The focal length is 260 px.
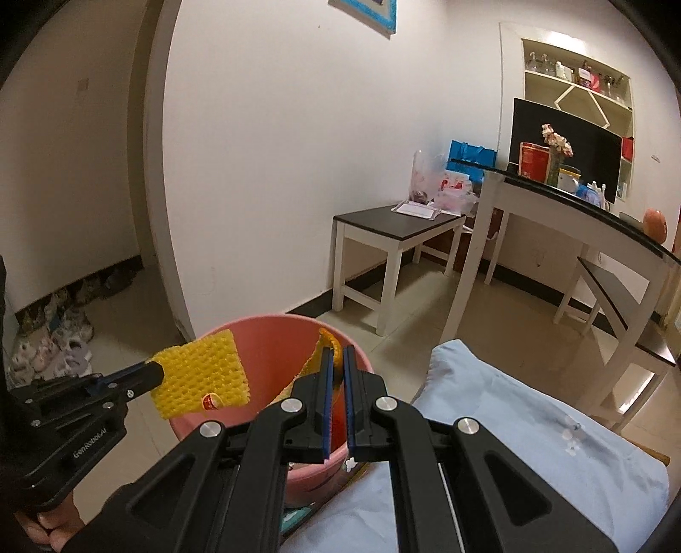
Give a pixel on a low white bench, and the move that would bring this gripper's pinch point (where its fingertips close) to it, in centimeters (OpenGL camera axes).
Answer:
[396, 230], offset (21.1, 25.3, -81.4)

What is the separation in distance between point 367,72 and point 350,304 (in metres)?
1.097

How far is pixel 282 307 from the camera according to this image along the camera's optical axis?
1007 millimetres

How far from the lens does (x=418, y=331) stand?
1.167 meters

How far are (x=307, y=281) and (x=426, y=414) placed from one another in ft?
2.828

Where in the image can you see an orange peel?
(328, 340)

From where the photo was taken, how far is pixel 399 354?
1.029 metres

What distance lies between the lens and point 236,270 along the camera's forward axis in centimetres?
77.5

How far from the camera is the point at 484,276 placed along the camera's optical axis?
66.56 inches

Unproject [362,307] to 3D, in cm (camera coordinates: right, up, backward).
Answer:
(11.6, -9.5, -128.7)

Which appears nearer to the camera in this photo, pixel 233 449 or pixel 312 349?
pixel 233 449

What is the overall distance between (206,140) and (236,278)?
43.3cm

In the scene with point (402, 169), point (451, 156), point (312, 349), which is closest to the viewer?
point (312, 349)

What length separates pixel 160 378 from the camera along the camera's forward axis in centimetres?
14.7

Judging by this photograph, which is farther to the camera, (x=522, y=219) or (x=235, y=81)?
(x=522, y=219)

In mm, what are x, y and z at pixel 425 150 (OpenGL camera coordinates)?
(540, 861, -1411)

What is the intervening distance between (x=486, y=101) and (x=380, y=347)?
1759 millimetres

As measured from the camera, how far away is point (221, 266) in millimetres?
727

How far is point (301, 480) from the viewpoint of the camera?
164 mm
